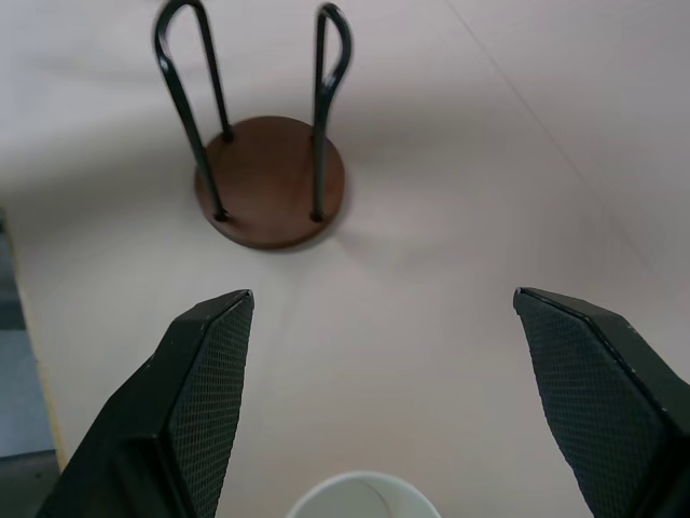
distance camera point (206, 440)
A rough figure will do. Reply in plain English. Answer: 3 in, roughly.
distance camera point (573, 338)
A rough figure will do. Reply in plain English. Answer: 3 in, roughly.
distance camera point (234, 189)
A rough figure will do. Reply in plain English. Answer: 11 in, roughly.
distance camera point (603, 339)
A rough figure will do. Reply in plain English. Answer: 3 in, roughly.
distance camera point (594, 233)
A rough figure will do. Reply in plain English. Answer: 12 in, roughly.
